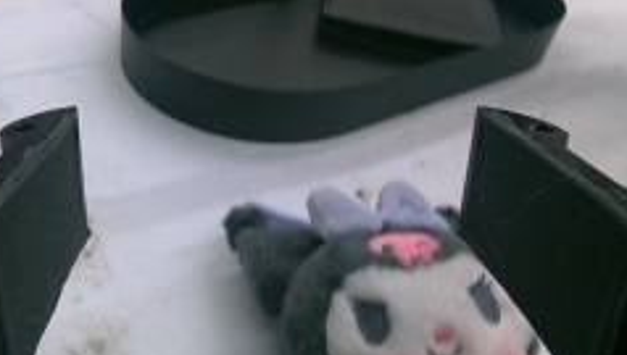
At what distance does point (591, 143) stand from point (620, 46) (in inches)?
5.68

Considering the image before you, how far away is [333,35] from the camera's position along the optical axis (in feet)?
1.180

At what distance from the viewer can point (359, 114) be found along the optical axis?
0.917 feet

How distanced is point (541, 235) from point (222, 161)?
17.5 centimetres

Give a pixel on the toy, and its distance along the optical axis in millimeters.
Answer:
(404, 314), 146 millimeters

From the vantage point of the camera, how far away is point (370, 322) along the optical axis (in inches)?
5.74

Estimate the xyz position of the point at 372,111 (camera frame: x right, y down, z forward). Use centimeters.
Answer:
(2.8, -3.2, 28.5)

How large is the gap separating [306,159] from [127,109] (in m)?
0.089

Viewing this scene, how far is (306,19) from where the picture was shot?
1.208 ft

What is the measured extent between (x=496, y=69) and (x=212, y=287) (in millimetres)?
220

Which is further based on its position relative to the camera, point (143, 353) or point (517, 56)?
point (517, 56)

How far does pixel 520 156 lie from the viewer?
9.8cm

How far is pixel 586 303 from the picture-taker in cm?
8.4

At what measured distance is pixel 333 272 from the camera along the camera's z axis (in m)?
0.158

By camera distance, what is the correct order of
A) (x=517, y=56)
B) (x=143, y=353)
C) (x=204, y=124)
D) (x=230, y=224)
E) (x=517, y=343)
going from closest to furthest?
1. (x=517, y=343)
2. (x=143, y=353)
3. (x=230, y=224)
4. (x=204, y=124)
5. (x=517, y=56)

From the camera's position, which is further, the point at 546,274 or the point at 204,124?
the point at 204,124

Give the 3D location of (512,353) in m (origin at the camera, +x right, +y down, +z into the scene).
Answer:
(0.045, 0.041, 0.145)

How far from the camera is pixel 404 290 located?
151 mm
